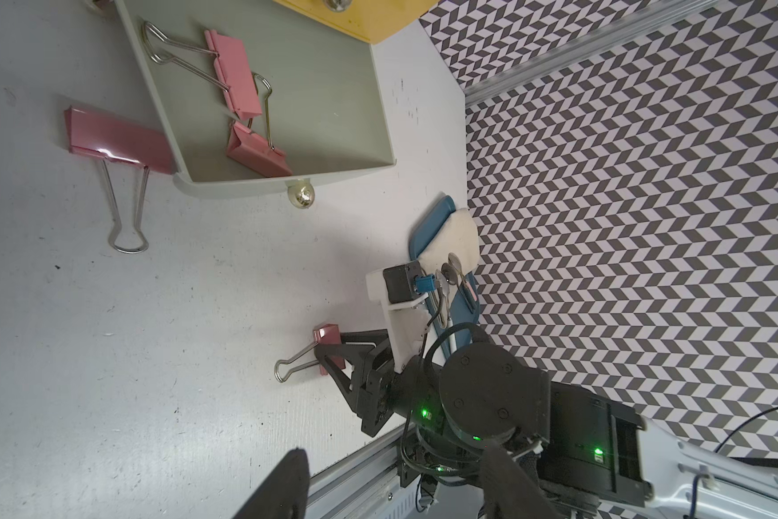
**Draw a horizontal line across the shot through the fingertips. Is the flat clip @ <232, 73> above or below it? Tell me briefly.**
The flat clip @ <232, 73> appears above the fingertips in the shot.

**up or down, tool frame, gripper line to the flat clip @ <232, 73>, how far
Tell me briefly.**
Just 4.8 in up.

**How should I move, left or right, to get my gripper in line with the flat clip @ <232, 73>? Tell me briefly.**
Hmm, left.

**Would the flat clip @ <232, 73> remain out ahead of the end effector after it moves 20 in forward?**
nope

